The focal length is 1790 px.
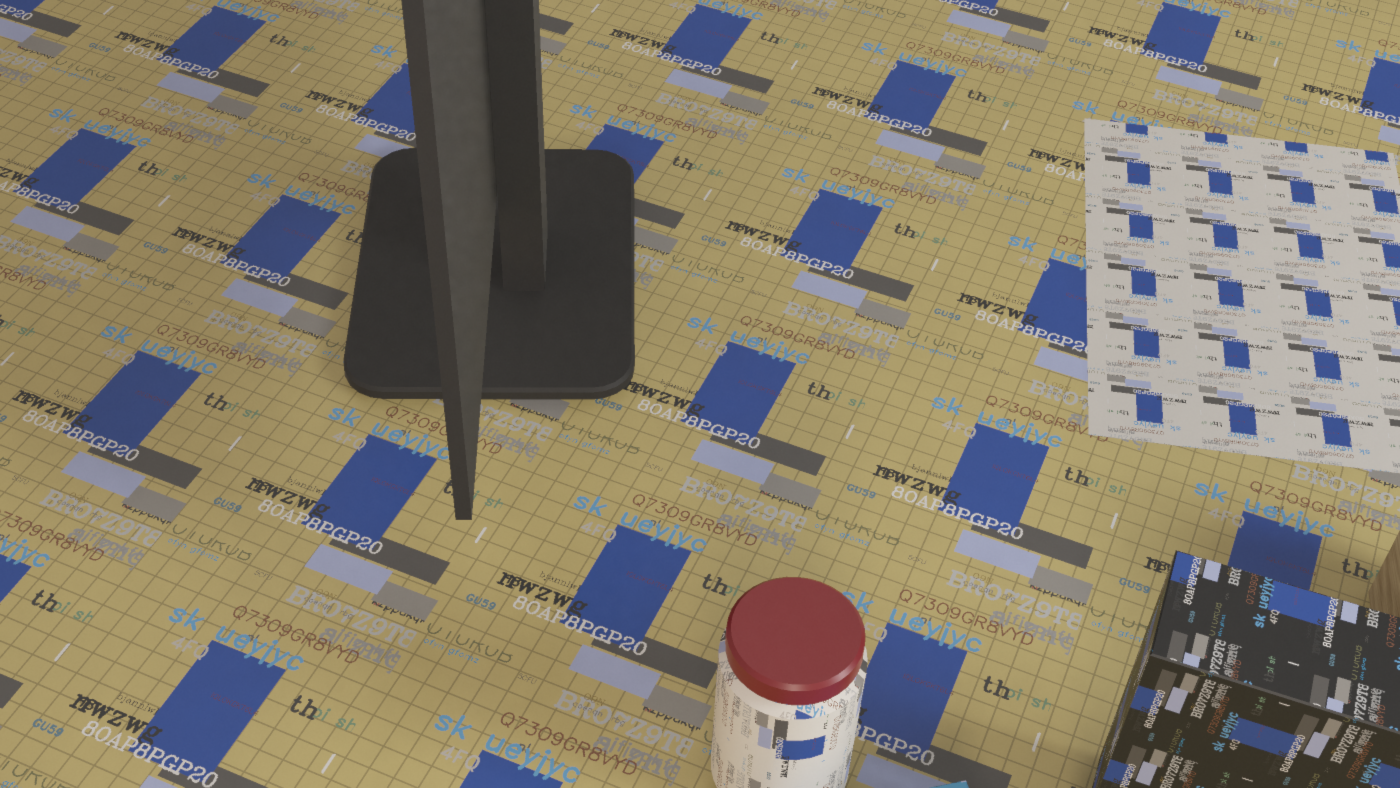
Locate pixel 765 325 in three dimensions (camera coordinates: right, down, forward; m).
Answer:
(0.040, -0.042, 1.086)

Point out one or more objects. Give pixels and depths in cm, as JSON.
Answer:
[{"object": "monitor", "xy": [539, 262], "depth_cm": 106.9}]

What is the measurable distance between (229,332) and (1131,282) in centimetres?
55.6

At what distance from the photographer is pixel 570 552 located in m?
0.963

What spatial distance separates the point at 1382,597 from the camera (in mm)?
938

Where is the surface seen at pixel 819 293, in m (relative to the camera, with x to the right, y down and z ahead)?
(0.074, -0.062, 1.107)

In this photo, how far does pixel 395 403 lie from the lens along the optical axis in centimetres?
103.2

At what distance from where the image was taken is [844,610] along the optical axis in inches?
31.40

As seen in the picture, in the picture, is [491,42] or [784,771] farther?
[491,42]

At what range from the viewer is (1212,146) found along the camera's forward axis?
4.001ft

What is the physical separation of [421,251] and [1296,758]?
60.6 centimetres

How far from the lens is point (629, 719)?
0.892 meters

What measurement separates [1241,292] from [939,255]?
18.9cm

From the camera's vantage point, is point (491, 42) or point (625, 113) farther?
point (625, 113)

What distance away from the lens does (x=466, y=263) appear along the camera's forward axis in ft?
2.772

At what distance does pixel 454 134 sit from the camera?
0.783m

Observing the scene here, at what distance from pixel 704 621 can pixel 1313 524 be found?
34.7 centimetres

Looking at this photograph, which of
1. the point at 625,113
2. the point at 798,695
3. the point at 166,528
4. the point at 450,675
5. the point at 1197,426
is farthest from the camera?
the point at 625,113
